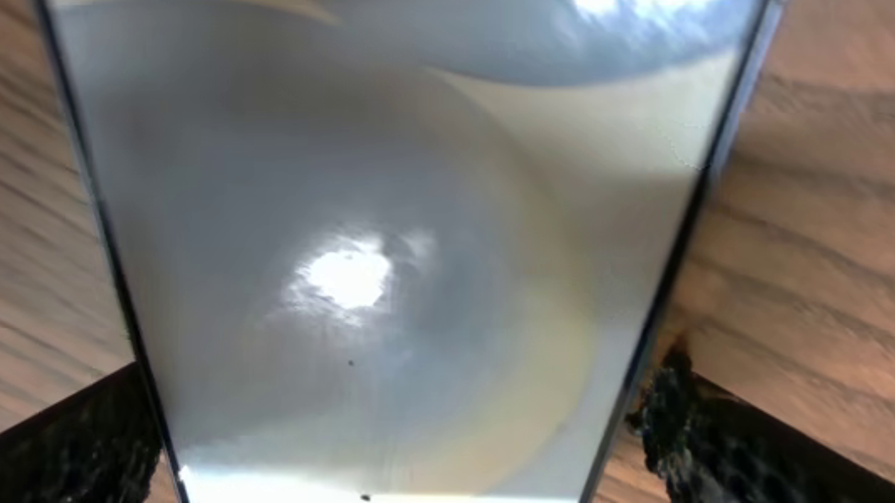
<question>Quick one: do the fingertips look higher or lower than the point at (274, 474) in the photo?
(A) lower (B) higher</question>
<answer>B</answer>
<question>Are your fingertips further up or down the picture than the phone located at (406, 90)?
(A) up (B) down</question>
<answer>B</answer>
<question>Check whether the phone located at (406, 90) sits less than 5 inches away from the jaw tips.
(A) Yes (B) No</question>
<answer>A</answer>
